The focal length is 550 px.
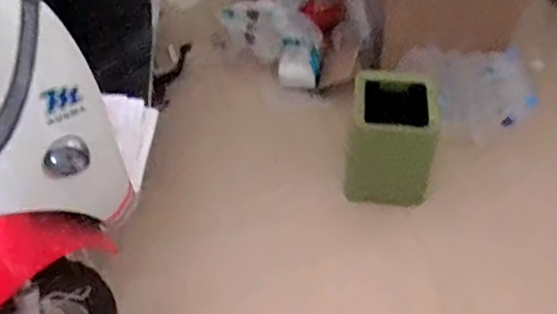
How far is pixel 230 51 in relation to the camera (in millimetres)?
1954

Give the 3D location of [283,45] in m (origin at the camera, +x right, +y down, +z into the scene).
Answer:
(0.016, -0.377, 1.870)

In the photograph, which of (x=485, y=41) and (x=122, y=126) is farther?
(x=485, y=41)

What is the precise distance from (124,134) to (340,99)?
85.2cm

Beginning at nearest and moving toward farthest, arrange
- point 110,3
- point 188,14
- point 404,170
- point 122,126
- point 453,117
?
point 122,126 → point 110,3 → point 404,170 → point 453,117 → point 188,14

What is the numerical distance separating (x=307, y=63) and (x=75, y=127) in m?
1.120

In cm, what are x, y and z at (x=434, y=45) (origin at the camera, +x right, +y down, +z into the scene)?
(47.2, -33.7, 167.1)

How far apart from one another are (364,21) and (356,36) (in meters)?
0.063

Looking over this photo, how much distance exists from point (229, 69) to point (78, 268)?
3.250ft

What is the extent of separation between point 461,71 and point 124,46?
38.77 inches

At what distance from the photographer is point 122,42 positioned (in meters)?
1.429

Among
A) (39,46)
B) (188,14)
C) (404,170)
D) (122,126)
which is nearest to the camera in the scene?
(39,46)

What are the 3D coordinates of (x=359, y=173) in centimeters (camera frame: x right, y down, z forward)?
(24.3, 5.0, 164.9)

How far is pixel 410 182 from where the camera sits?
1601 millimetres

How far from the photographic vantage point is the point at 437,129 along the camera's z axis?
1421mm

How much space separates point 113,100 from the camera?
4.172ft

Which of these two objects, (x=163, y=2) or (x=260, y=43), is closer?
(x=260, y=43)

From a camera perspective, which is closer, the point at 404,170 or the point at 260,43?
the point at 404,170

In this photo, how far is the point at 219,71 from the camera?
226.4cm

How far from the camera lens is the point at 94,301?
4.043 feet

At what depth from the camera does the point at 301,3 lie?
189.6 centimetres

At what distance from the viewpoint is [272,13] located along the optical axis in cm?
184.0

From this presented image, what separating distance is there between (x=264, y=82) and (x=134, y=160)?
2.559ft
